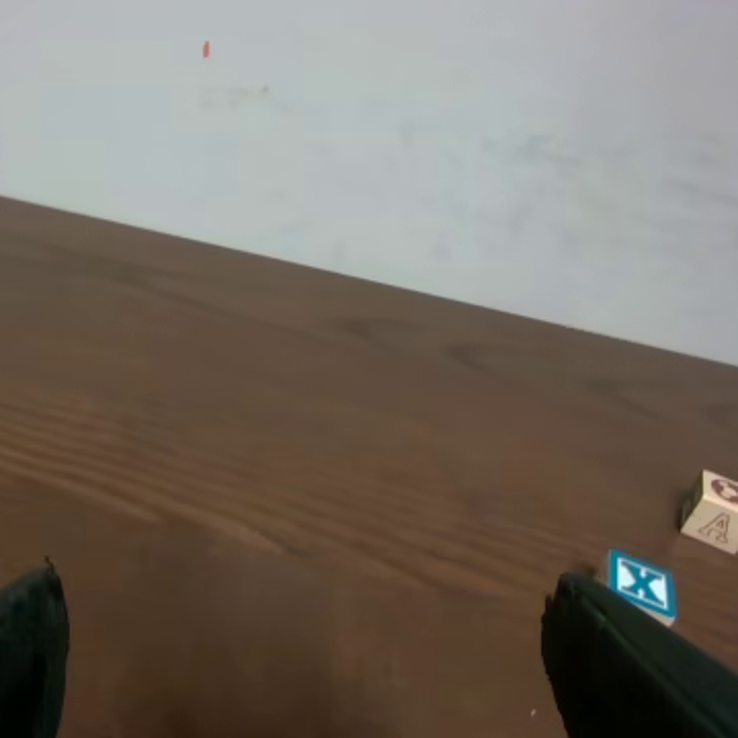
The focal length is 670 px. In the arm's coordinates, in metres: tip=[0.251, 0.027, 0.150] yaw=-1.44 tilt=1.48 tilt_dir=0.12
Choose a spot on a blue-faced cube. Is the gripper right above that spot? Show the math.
Blue-faced cube: at (642, 583)
Where the gripper would land: below the picture
Offset right in the picture ≈ 0.180 m
Offset up in the picture ≈ 0.145 m
Picture right, in the arm's axes = (cos(yaw), sin(yaw)) = (cos(-1.44), sin(-1.44)) = (0.130, -0.991)
Picture up, in the arm's axes = (-sin(yaw), cos(yaw)) = (0.991, 0.130)
Move = offset right × picture right + offset up × picture up = 0.180 × (0.130, -0.991) + 0.145 × (0.991, 0.130) = (0.167, -0.160) m
New position = tip + move = (0.251, 0.027) + (0.167, -0.160) = (0.418, -0.133) m
Distance to move = √(0.167² + (-0.160)²) = 0.231 m
Lined up (within 0.02 m)? 0.231 ≥ 0.02, so no
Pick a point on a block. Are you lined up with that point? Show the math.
Block: at (720, 511)
Where the gripper would land: below the picture
Offset right in the picture ≈ 0.259 m
Offset up in the picture ≈ 0.210 m
Picture right, in the arm's axes = (cos(yaw), sin(yaw)) = (cos(-1.44), sin(-1.44)) = (0.130, -0.991)
Picture up, in the arm's axes = (-sin(yaw), cos(yaw)) = (0.991, 0.130)
Move = offset right × picture right + offset up × picture up = 0.259 × (0.130, -0.991) + 0.210 × (0.991, 0.130) = (0.242, -0.229) m
New position = tip + move = (0.251, 0.027) + (0.242, -0.229) = (0.493, -0.202) m
Distance to move = √(0.242² + (-0.229)²) = 0.333 m
Lined up (within 0.02 m)? 0.333 ≥ 0.02, so no
